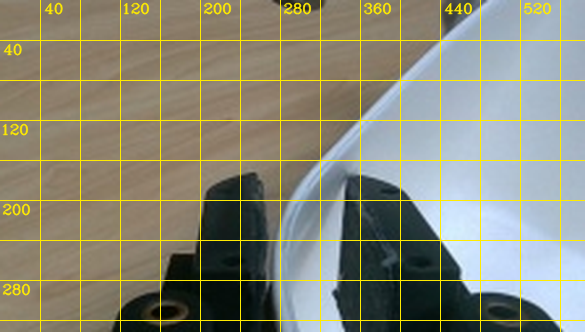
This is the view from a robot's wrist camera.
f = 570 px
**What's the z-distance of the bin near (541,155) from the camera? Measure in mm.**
267

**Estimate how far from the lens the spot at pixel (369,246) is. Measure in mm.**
85

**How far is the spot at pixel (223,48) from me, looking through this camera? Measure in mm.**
385

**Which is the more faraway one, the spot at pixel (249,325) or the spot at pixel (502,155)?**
spot at pixel (502,155)

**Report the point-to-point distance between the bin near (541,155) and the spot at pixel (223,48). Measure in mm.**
212

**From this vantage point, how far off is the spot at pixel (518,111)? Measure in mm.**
256

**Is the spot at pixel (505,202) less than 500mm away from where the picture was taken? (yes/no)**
yes

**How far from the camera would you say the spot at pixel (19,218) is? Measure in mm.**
246

